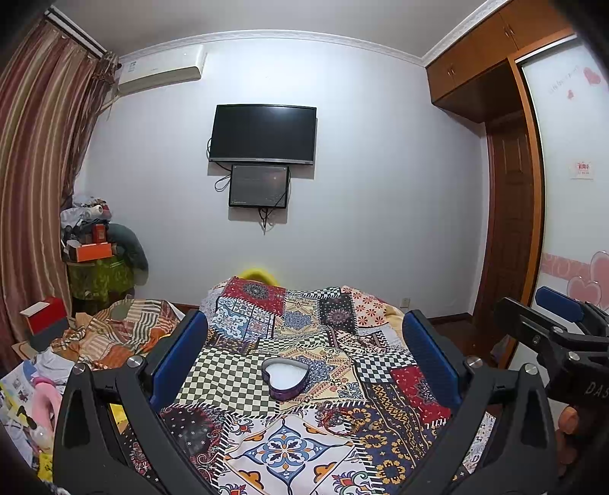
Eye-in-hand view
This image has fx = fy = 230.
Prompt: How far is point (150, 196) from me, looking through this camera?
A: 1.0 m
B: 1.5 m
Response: B

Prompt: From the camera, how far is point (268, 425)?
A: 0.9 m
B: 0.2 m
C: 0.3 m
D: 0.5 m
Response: C

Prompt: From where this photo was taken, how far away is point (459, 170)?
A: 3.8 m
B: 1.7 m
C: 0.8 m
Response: B

